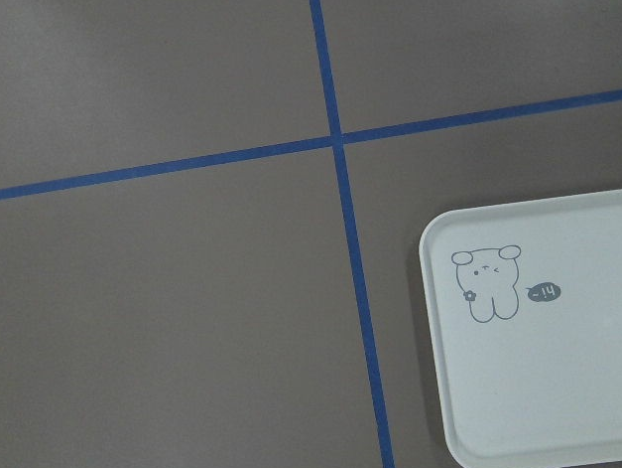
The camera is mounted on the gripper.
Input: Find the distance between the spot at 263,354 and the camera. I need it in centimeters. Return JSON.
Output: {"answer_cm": 40.4}
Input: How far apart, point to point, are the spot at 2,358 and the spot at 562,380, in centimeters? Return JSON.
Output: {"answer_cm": 49.4}
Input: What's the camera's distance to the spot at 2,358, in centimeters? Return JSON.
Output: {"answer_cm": 41.3}
